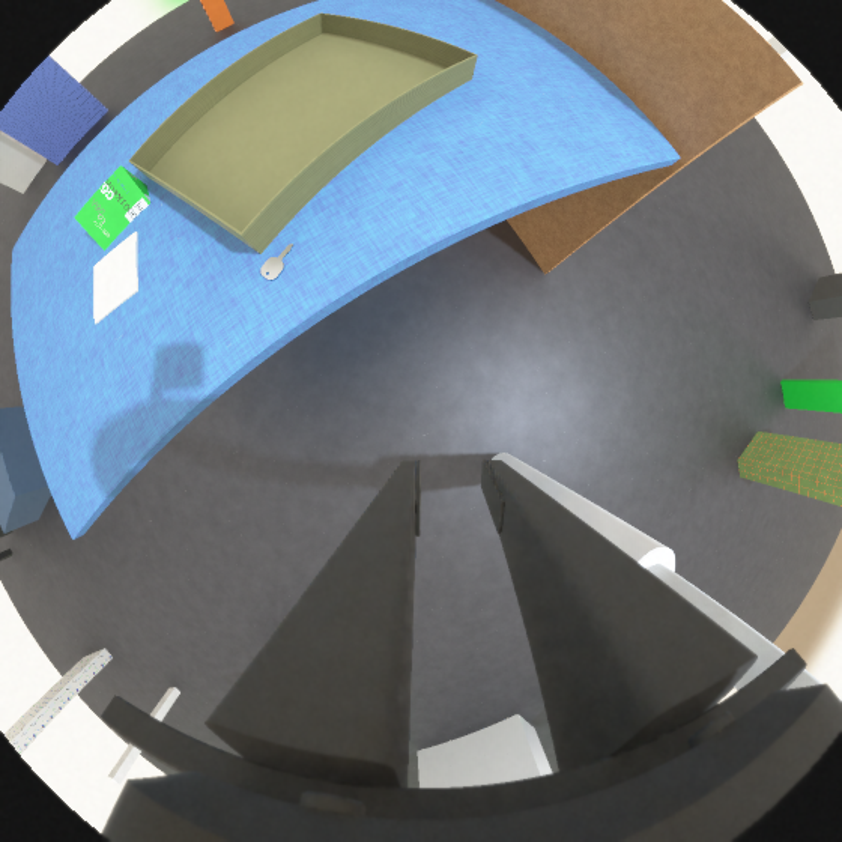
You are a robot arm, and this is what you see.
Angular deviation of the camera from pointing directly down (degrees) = 5°
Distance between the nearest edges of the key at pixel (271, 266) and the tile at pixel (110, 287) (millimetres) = 175 millimetres
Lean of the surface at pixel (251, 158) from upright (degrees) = 90°
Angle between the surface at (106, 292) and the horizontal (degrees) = 0°
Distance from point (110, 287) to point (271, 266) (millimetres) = 246 millimetres
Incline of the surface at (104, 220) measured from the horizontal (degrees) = 54°
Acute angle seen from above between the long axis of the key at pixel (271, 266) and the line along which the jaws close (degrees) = 51°
